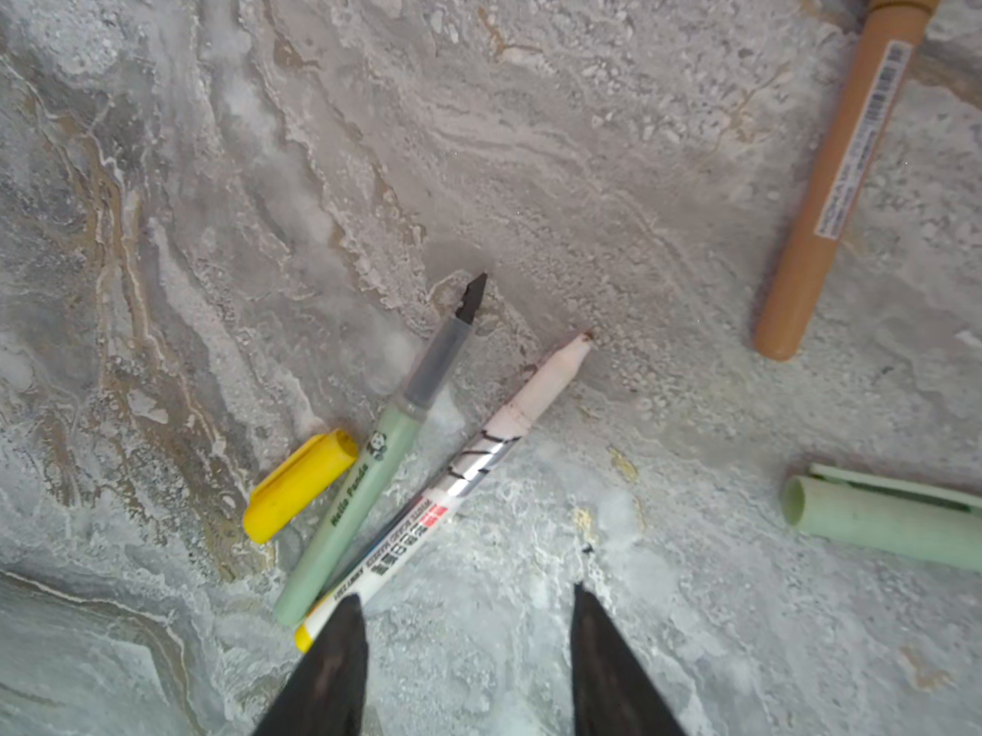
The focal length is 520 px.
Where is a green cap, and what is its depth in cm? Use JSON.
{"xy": [911, 521], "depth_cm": 13.1}
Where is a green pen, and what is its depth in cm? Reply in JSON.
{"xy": [353, 510], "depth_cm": 15.5}
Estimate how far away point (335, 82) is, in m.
0.15
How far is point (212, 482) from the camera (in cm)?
17.3
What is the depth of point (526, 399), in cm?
14.5
